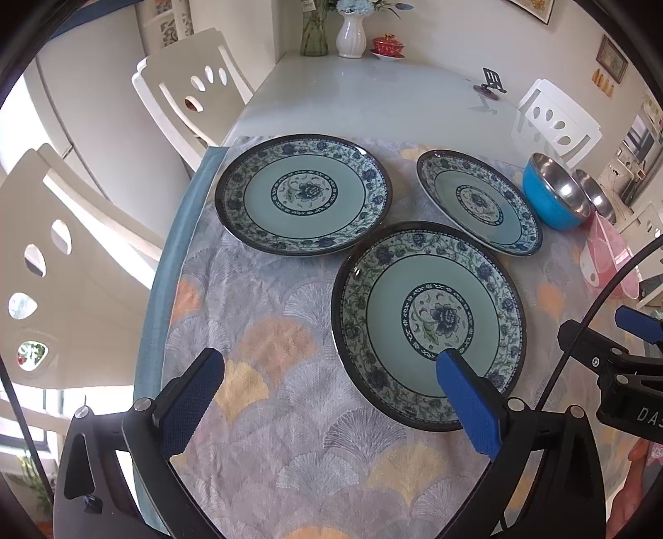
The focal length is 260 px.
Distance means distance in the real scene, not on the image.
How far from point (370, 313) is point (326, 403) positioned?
0.074m

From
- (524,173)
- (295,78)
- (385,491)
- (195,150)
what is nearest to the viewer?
(385,491)

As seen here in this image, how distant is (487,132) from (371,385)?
0.504 m

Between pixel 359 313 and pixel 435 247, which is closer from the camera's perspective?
pixel 359 313

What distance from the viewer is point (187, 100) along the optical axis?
34.6 centimetres

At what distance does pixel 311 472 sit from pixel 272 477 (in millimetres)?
28

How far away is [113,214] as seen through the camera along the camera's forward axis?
299 millimetres

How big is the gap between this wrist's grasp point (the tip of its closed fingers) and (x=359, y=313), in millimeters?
61

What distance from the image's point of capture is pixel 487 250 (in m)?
0.223

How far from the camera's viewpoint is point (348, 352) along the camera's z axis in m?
0.163

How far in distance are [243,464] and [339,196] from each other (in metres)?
0.248

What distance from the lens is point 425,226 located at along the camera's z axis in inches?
8.65

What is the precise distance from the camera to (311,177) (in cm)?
25.8

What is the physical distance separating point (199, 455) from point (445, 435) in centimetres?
18.0

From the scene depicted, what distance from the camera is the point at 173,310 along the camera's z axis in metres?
0.182

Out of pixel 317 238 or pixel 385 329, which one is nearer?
pixel 385 329

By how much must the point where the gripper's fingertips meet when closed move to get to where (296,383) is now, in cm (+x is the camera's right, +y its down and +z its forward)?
(-2.2, 3.9, 3.5)

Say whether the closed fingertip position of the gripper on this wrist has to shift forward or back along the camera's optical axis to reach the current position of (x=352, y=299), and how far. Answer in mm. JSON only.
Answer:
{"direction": "forward", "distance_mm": 59}

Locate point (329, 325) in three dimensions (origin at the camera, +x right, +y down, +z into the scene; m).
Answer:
(0.000, 0.036, 0.185)

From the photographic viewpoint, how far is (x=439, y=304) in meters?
0.196

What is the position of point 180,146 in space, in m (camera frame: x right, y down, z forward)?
(-0.257, -0.225, 0.345)

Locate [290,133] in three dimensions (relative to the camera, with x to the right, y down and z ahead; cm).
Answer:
(-5.3, -20.0, 31.3)

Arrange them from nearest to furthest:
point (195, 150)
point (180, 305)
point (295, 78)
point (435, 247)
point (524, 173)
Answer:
point (180, 305) < point (435, 247) < point (524, 173) < point (195, 150) < point (295, 78)

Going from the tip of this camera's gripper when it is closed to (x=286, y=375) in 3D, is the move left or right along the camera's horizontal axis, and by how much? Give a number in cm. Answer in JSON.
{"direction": "left", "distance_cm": 2.9}

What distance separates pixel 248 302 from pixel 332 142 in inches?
8.20

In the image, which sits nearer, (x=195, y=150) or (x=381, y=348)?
(x=381, y=348)

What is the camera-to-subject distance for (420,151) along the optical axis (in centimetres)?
29.5
